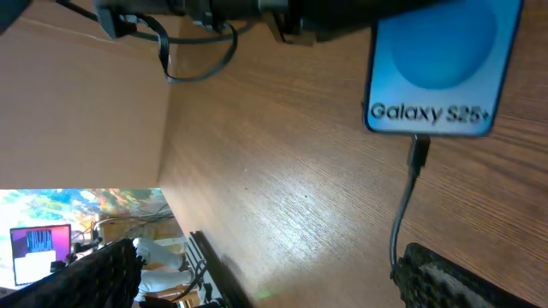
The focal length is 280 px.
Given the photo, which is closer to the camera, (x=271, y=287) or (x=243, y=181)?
(x=271, y=287)

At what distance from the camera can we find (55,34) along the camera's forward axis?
621 millimetres

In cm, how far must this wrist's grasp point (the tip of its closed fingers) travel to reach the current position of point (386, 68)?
12.9

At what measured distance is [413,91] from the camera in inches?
6.48

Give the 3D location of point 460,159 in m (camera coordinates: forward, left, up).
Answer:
(0.206, -0.141, -0.005)

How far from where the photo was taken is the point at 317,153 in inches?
12.82

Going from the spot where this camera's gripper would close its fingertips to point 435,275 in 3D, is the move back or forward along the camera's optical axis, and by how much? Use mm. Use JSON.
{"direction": "back", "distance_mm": 20}

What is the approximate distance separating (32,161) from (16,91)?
0.178 m

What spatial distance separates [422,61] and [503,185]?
10.4 centimetres

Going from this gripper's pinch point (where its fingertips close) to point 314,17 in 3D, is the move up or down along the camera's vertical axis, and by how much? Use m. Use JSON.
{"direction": "up", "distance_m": 0.103}

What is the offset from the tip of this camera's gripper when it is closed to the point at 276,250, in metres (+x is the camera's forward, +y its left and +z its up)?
(0.281, -0.007, -0.097)

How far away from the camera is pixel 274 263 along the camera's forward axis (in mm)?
380

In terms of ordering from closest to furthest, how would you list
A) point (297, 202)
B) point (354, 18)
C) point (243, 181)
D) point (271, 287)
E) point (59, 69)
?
point (354, 18) → point (297, 202) → point (271, 287) → point (243, 181) → point (59, 69)

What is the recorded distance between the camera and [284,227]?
1.198 ft

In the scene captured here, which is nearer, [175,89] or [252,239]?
[252,239]

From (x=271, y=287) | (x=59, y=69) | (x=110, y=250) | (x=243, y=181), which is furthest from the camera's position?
(x=59, y=69)

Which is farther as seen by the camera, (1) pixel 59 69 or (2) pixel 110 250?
(1) pixel 59 69

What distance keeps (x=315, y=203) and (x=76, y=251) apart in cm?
238.5

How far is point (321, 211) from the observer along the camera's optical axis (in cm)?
31.4

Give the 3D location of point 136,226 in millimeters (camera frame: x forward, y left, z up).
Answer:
(2378, 1162, -629)

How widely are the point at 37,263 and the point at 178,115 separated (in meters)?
2.161

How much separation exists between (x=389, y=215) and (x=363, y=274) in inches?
2.60

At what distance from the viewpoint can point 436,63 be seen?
160mm

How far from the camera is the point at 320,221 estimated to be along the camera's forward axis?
315 mm

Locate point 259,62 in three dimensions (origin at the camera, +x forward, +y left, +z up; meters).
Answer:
(0.435, 0.020, 0.143)

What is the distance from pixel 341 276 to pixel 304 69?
244mm

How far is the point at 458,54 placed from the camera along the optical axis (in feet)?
0.512
